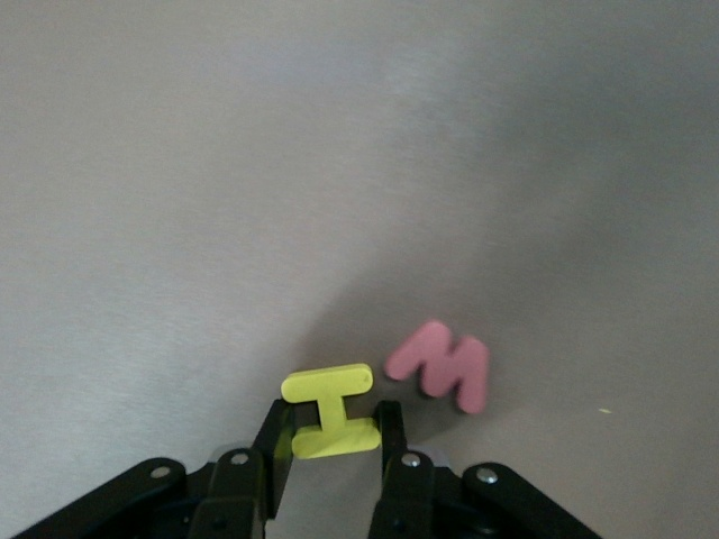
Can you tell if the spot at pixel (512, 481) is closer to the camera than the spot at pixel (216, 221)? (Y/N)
Y
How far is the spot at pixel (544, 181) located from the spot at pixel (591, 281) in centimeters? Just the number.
4
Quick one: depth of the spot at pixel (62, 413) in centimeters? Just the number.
16
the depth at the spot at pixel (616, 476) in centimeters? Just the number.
16
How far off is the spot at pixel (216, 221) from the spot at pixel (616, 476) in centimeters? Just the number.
17
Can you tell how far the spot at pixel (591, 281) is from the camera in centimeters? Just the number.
15
